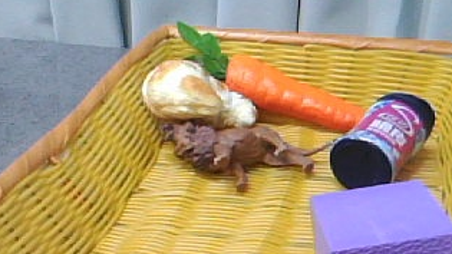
Input: If this camera image were flipped horizontally once, which side of the purple block seen at column 388, row 240 would the carrot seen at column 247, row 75 be on: left or right?
Output: right
Input: For the purple block seen at column 388, row 240 to come early in a sideways sweep across the picture, which side should the sweep start on, left or right?
Output: right
Input: Viewed upside down, would the purple block seen at column 388, row 240 look higher in the photo than the carrot?
Output: yes
Input: Suppose a depth sensor's output is colored so far things are bright and near things are dark. Which of the carrot or the purple block seen at column 388, row 240 shows up brighter?
Output: the carrot
